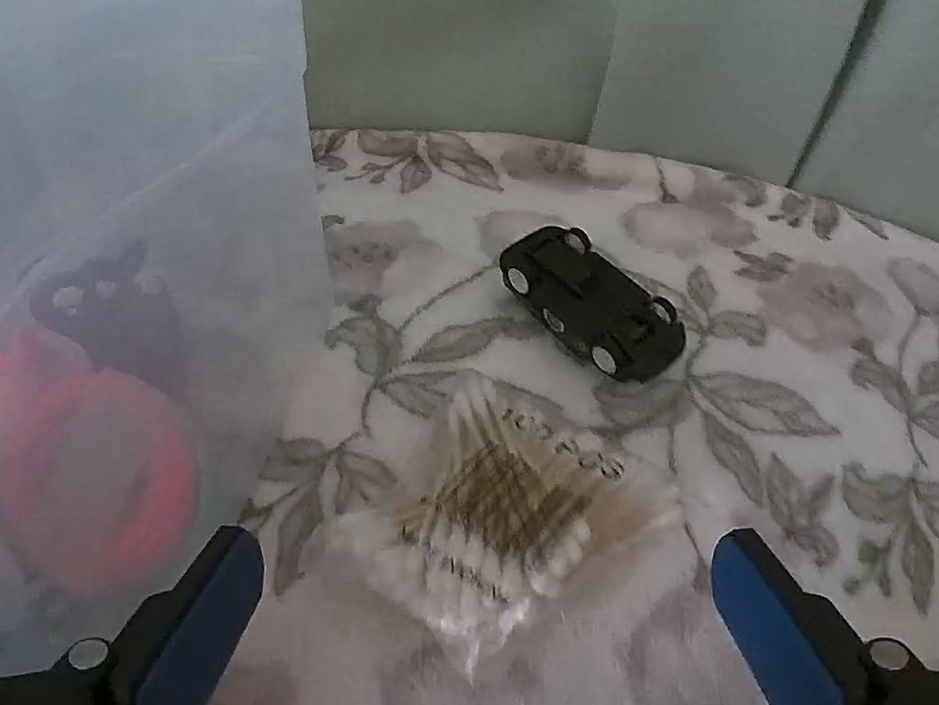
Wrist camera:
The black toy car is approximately 1.5 in in width.
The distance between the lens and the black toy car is 8.1 in.
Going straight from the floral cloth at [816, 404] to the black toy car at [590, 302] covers 4.0 in.
